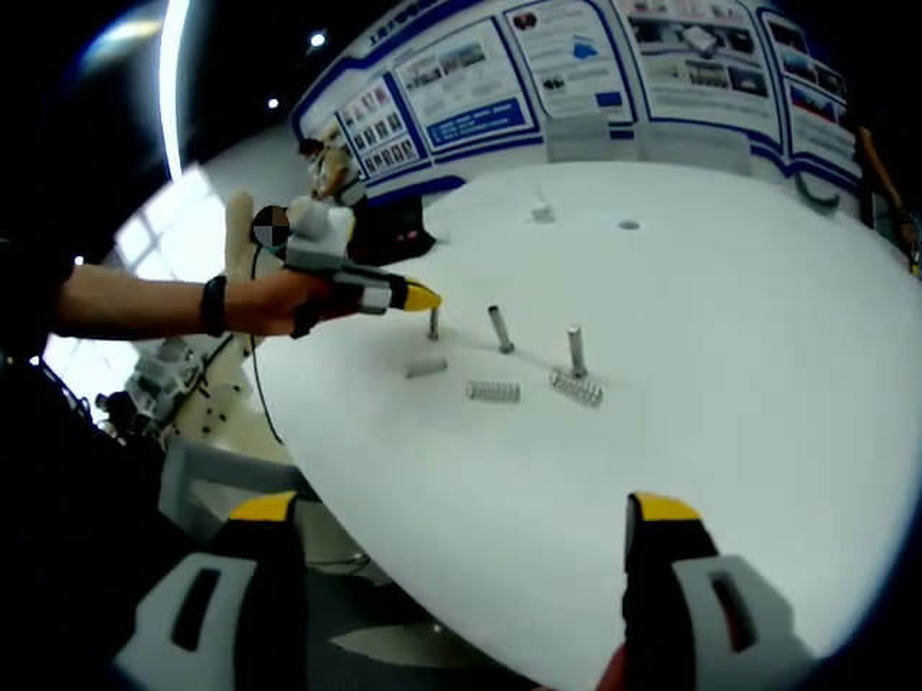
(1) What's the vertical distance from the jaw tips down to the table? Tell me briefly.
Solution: I'd estimate 10.2 cm.
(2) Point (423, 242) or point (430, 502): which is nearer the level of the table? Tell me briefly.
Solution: It's point (430, 502).
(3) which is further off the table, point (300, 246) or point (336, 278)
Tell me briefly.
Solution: It's point (300, 246).
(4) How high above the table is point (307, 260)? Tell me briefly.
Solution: Its height is 17.4 cm.
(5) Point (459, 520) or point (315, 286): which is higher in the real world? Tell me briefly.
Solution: It's point (315, 286).
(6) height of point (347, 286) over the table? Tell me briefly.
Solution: It's 13.0 cm up.
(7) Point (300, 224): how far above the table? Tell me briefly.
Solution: Its height is 21.0 cm.
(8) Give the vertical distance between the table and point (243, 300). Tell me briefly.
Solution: It's 18.2 cm up.
